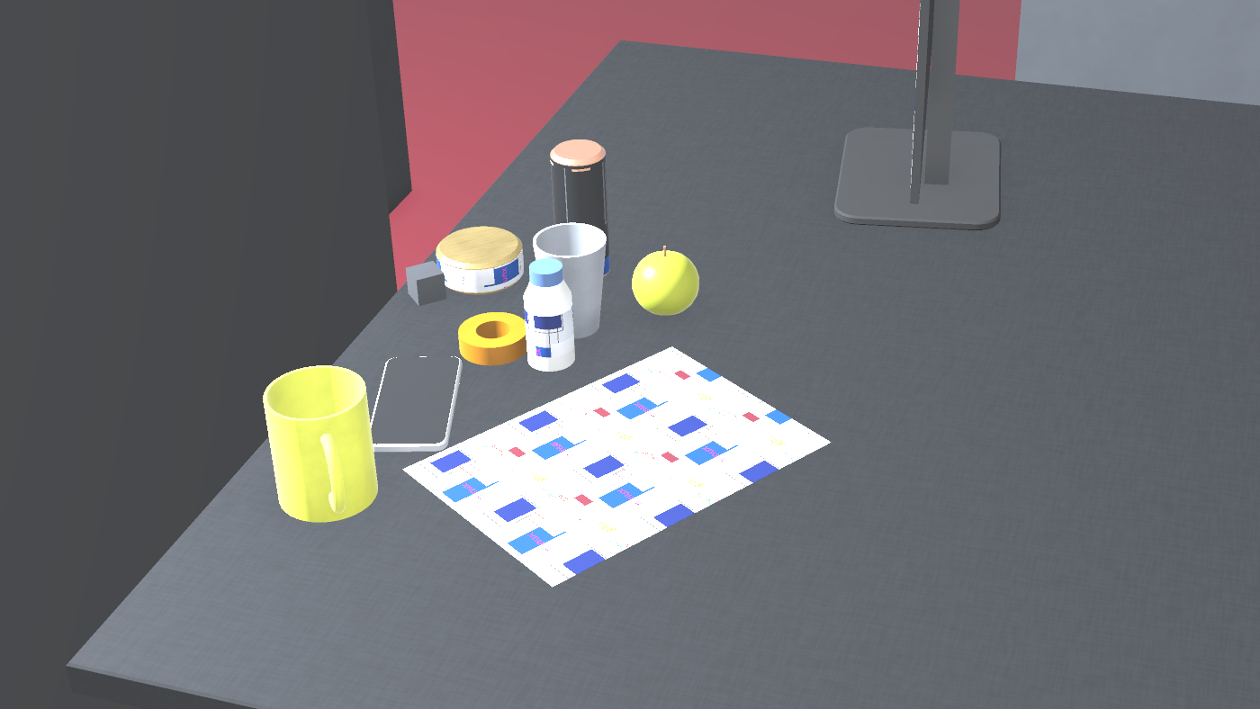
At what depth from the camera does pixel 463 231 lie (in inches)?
74.43

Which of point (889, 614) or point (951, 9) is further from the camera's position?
point (951, 9)

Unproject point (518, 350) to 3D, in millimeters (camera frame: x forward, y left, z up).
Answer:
(1744, 102, 4)

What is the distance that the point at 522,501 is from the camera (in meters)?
1.557

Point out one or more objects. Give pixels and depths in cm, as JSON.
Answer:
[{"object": "mug", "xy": [324, 448], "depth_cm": 148.5}, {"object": "bottle", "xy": [548, 317], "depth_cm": 169.8}]

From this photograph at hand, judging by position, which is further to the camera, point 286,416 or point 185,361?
point 185,361

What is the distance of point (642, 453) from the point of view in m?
1.612

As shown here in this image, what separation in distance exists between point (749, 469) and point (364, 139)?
1141 millimetres

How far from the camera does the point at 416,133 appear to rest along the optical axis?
385.8cm

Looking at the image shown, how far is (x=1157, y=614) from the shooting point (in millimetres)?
1411

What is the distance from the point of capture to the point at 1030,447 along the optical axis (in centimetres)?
160.1

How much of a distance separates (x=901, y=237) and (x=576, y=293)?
1.238ft

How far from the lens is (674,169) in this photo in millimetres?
2075

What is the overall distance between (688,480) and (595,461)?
0.277ft

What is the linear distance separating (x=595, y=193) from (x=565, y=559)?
453mm

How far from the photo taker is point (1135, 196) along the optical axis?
1.986 m

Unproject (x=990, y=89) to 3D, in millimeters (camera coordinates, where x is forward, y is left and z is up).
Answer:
(2230, -423, 311)
